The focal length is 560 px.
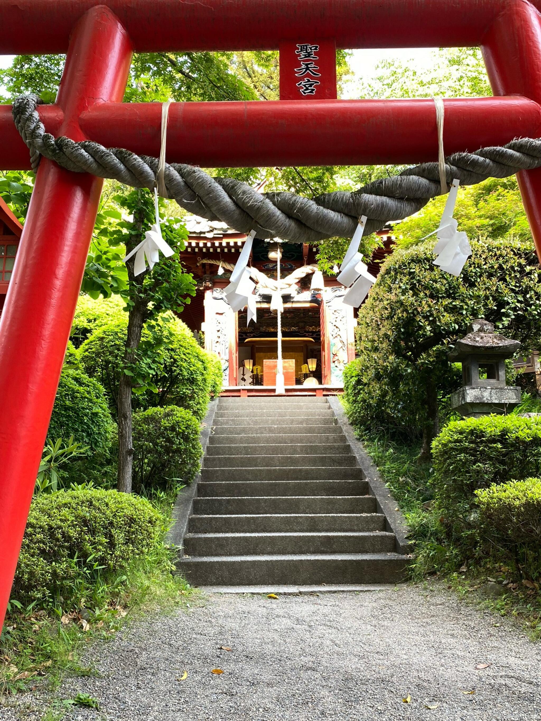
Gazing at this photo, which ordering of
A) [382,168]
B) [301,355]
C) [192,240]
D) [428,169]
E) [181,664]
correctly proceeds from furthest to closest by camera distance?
1. [301,355]
2. [192,240]
3. [382,168]
4. [181,664]
5. [428,169]

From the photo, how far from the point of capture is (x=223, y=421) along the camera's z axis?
9773 millimetres

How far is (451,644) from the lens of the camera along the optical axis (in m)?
3.60

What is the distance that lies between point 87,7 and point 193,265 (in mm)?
11358

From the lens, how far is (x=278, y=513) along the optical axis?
6.39m

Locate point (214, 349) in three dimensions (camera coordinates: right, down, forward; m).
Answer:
(-1.32, -0.26, 13.18)

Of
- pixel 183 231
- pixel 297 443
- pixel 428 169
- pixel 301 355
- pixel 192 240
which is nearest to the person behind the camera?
pixel 428 169

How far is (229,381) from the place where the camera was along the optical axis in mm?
13102

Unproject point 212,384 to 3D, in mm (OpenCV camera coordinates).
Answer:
(-1089, 453, 10508)

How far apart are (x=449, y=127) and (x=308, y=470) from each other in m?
5.73

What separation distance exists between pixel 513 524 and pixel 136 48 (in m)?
3.89

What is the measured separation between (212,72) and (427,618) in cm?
497

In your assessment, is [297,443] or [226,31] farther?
[297,443]

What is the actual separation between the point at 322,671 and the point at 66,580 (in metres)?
1.71

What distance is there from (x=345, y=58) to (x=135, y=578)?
552cm

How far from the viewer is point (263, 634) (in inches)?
150

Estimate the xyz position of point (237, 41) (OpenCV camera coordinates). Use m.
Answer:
(-0.14, -1.35, 2.35)

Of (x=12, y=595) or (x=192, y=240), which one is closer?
(x=12, y=595)

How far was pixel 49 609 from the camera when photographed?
3.55 meters

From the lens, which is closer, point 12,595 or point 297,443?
point 12,595

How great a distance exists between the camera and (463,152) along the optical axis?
204 centimetres

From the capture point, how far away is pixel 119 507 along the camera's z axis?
159 inches

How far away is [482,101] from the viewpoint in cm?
212
